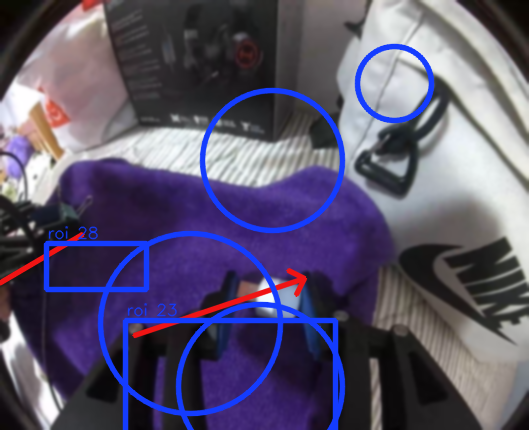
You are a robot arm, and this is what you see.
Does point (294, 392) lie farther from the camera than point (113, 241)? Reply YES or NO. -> NO
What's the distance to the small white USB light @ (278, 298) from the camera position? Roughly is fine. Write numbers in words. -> Four inches
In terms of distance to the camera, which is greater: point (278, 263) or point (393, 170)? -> Point (278, 263)
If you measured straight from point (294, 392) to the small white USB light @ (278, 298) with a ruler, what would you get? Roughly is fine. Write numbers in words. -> Three inches
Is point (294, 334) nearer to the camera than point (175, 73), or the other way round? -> Point (294, 334)
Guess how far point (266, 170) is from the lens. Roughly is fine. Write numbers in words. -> Seven inches
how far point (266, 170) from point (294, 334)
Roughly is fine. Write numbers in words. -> Six inches
